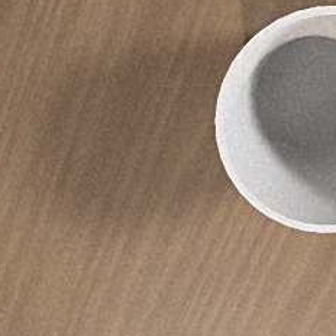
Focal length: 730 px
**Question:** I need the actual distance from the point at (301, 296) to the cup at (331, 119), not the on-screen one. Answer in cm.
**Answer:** approx. 9.3 centimetres

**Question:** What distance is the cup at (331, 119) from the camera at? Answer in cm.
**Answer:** approx. 33.9 centimetres

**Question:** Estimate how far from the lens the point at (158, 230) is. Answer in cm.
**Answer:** approx. 36.6 centimetres

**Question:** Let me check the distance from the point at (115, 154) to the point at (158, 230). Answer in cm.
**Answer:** approx. 4.4 centimetres

